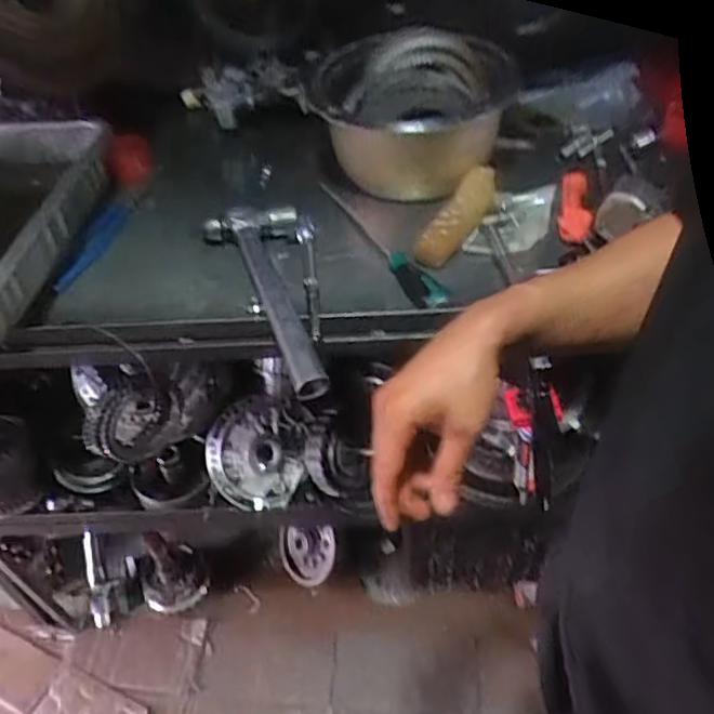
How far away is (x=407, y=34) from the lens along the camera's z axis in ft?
3.619

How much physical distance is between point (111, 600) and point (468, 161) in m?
1.143

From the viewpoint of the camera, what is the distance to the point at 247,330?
831 millimetres

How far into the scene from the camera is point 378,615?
57.24 inches

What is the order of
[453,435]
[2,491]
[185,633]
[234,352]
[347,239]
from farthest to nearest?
[185,633], [2,491], [347,239], [234,352], [453,435]

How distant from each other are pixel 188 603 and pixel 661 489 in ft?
4.246

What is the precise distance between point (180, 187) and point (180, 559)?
785mm

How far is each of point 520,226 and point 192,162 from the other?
27.16 inches

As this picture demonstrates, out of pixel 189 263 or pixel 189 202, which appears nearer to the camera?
pixel 189 263

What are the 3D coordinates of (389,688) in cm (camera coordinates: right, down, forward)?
(6.6, 66.0, 134.2)

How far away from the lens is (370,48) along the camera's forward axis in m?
1.086

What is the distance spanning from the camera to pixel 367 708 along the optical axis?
131.7cm

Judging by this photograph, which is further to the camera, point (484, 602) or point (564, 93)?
point (484, 602)

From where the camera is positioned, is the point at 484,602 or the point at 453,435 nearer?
the point at 453,435

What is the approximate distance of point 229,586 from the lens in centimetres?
149.1

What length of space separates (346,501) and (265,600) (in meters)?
0.489

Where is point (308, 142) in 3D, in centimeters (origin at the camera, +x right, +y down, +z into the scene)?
(-7.6, -34.1, 107.1)

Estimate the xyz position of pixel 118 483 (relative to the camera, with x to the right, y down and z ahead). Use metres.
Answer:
(-0.390, 0.206, 1.102)

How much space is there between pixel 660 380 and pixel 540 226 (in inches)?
23.94

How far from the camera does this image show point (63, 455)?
1097 mm

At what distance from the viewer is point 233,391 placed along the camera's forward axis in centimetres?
113.7

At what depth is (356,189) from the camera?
1.000m

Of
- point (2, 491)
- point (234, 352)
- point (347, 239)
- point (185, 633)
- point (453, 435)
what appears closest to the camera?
point (453, 435)
